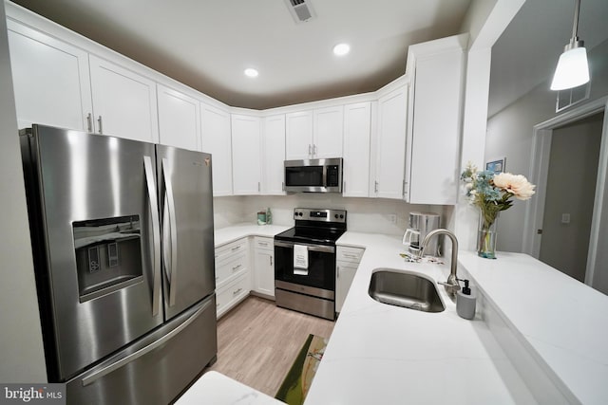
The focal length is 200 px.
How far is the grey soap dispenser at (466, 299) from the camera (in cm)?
93.5
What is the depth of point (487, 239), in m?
1.275
